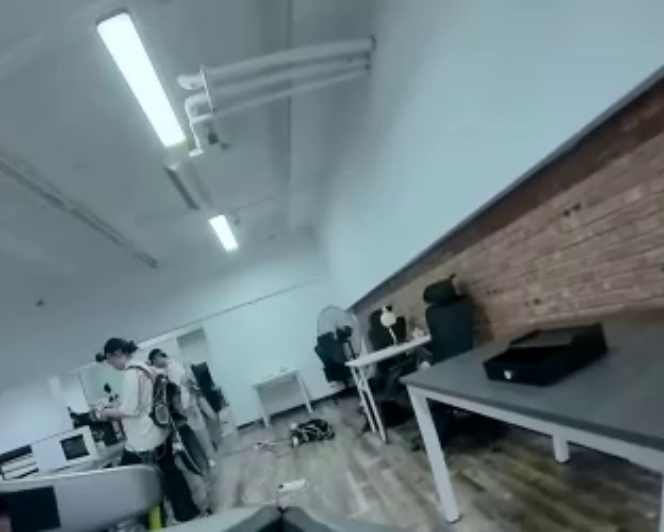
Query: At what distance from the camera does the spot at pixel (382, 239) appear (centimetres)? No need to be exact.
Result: That's 312 cm.
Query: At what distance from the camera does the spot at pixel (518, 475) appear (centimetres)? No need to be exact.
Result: That's 138 cm.
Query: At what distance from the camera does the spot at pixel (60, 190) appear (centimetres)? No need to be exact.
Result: That's 260 cm.
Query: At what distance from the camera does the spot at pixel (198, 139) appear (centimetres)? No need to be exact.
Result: That's 230 cm.
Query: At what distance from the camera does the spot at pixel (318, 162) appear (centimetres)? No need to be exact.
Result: That's 397 cm.
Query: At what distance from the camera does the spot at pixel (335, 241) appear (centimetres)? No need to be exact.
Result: That's 463 cm.
